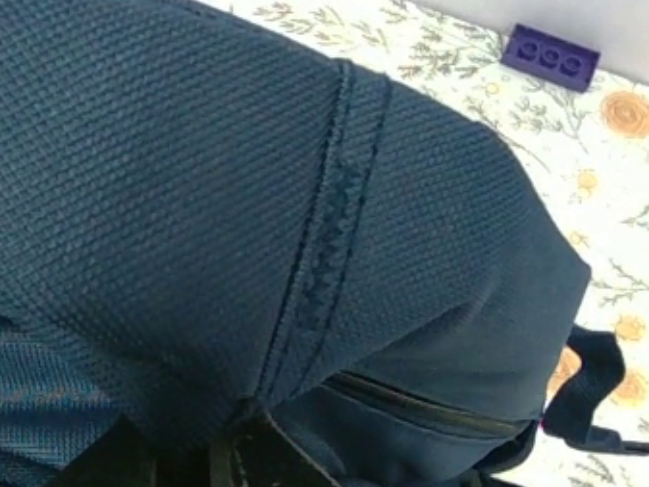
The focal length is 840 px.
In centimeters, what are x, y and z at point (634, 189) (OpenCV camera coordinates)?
(20.9, -3.6, 61.1)

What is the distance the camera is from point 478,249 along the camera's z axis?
0.125m

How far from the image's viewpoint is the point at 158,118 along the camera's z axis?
9.6 cm

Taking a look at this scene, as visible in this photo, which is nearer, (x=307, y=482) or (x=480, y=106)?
(x=307, y=482)

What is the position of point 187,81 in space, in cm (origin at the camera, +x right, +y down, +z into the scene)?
(-1.6, -1.9, 9.8)

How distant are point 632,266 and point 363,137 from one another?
516 mm

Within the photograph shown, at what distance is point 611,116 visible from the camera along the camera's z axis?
2.075 feet

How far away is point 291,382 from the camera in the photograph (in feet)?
0.365

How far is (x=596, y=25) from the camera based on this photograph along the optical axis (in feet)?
2.036

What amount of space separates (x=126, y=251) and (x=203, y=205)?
0.011m

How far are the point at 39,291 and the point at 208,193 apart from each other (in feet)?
0.076

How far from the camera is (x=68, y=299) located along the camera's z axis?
0.093m

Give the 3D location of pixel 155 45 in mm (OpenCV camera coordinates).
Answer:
(-20, -23, 96)

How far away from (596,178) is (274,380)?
0.539 metres

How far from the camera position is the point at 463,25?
652 millimetres

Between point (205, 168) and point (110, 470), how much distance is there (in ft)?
0.120

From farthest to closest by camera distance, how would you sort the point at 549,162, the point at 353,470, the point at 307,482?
the point at 549,162 → the point at 353,470 → the point at 307,482

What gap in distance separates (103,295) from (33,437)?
0.159 ft

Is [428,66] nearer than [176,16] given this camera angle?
No

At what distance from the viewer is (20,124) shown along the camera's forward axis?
0.092 metres

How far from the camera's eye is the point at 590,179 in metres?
0.609

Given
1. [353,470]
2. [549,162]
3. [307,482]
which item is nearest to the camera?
[307,482]

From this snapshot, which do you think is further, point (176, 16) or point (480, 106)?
point (480, 106)
